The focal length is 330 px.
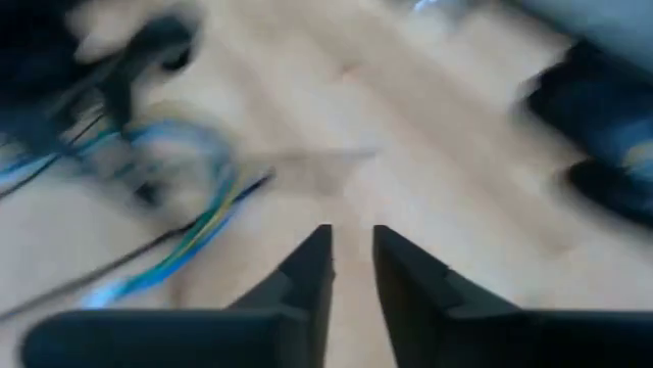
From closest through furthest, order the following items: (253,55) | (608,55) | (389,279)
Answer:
(389,279)
(608,55)
(253,55)

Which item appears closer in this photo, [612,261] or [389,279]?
[389,279]

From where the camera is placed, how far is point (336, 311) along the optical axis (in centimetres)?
21.2

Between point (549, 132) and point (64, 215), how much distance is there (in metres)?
0.41

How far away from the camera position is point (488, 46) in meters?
0.35

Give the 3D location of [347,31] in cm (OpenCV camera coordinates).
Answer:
(2.5, -17.3, 37.9)

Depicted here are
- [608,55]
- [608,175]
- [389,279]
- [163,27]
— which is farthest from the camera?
[608,55]

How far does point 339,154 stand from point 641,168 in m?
0.23

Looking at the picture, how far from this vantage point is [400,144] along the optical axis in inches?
11.22

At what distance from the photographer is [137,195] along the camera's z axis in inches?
7.28

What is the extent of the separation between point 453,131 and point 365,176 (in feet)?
0.30

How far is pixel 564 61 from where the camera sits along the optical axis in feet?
0.98

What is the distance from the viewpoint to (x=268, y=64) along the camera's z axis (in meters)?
0.35

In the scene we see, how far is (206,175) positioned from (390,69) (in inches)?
8.28

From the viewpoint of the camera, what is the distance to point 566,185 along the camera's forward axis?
255 mm

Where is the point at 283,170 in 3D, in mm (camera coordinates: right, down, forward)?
(-35, -10, 275)

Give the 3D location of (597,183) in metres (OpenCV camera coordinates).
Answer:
(0.203, 0.001, 0.243)

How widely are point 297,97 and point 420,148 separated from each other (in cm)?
12.8

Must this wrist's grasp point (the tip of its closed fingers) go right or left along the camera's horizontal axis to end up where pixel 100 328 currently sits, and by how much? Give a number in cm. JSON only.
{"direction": "left", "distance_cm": 3.4}

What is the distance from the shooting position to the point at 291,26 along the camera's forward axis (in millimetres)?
389

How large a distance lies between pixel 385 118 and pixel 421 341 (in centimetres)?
25.4

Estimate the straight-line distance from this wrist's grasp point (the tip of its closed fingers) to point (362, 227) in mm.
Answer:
137

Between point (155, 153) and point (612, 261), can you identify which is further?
point (155, 153)

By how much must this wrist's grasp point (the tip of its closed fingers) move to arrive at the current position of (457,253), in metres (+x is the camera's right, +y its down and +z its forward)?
(0.082, 0.031, 0.121)

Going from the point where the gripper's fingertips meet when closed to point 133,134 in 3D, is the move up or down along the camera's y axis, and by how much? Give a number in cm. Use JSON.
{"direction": "up", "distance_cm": 4.6}

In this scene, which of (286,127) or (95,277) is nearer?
(95,277)

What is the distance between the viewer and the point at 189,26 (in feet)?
0.67
